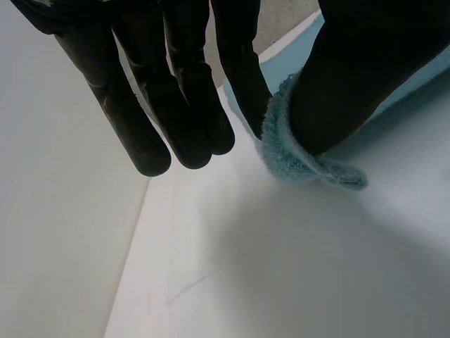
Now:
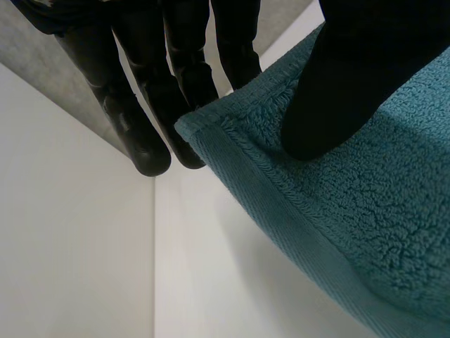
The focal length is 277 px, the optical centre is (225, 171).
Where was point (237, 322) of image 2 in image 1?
[198, 229]
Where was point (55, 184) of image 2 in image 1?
[72, 109]
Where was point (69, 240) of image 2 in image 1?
[75, 154]
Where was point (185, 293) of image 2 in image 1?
[164, 214]
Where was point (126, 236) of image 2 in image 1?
[125, 168]
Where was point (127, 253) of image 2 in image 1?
[123, 181]
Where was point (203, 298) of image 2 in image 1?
[177, 216]
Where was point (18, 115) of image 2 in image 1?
[51, 46]
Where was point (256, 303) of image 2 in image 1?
[217, 216]
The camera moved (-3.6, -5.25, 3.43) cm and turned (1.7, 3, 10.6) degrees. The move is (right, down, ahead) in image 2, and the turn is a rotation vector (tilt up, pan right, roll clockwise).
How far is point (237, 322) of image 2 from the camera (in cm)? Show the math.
Match in image 1: (198, 229)
Lens distortion: small
Corrected for the turn = (198, 229) rotated by (-1.7, -3, -10.6) degrees = (195, 243)
Disparity in y = 243 − 322 = -79 px
Pixels from centre = 243 − 171 = 72 px
Depth = (focal length × move down − pixels from centre × move ahead) / disparity = (277 × (-5.25) − 72 × 3.43) / (-79) = (-1454.25 − 246.96) / (-79) = -1701.21 / (-79) = 21.5 cm
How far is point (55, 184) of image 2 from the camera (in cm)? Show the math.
Match in image 1: (72, 109)
Lens distortion: small
Corrected for the turn = (72, 109) rotated by (-1.7, -3, -10.6) degrees = (45, 147)
Disparity in y = 147 − 184 = -37 px
Pixels from centre = 147 − 171 = -24 px
Depth = (focal length × move down − pixels from centre × move ahead) / disparity = (277 × (-5.25) − (-24) × 3.43) / (-37) = (-1454.25 − (-82.32)) / (-37) = -1371.93 / (-37) = 37.1 cm
